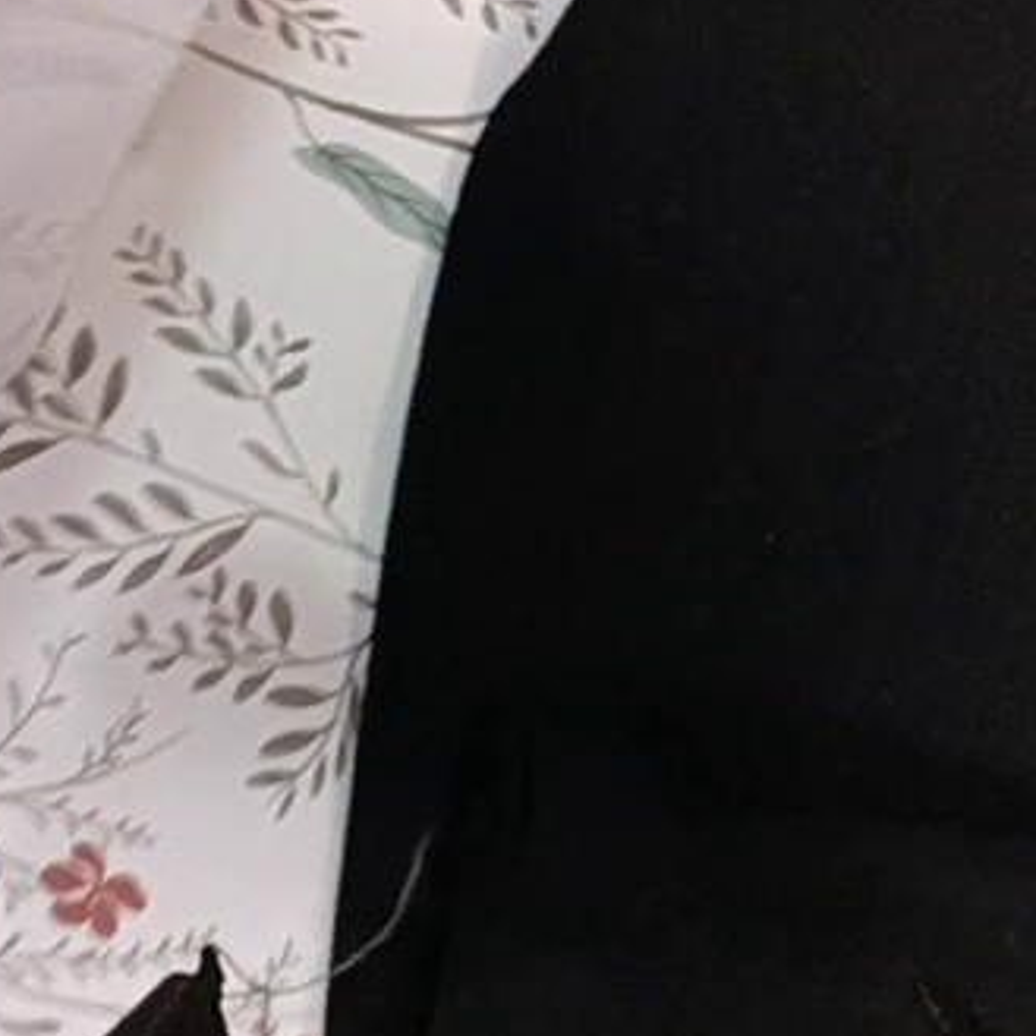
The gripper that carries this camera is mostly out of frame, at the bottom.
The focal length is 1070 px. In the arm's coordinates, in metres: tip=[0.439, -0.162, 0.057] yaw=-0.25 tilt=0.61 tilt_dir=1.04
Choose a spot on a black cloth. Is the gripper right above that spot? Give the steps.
Black cloth: pixel (971, 379)
Going straight down, the gripper lands at: (484, 902)
Gap right in the image: about 0.081 m
Gap up in the image: about 0.079 m
Image right, in the arm's axes = (cos(yaw), sin(yaw)) = (cos(-0.25), sin(-0.25)) = (0.969, -0.247)
Image up, in the arm's axes = (-sin(yaw), cos(yaw)) = (0.247, 0.969)
Move = gap right * image right + gap up * image up = 0.081 * (0.969, -0.247) + 0.079 * (0.247, 0.969) = (0.098, 0.057) m
Goal = tip + move = (0.439, -0.162) + (0.098, 0.057) = (0.537, -0.105) m
Distance to move = sqrt(0.098^2 + 0.057^2) = 0.113 m
Lined up (within 0.02 m)? 0.113 >= 0.02, so no
